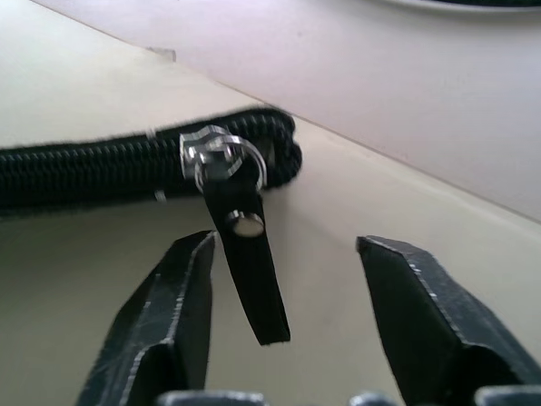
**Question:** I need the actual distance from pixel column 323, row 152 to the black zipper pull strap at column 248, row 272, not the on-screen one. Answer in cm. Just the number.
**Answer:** 10.4

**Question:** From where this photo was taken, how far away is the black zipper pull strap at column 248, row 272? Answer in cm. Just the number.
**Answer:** 9.5

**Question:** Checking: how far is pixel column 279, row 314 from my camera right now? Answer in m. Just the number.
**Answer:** 0.099

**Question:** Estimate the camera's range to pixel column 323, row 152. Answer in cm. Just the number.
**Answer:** 18.3

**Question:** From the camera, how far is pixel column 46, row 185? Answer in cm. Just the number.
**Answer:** 12.8

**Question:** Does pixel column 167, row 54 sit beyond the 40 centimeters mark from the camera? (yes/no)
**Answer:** no

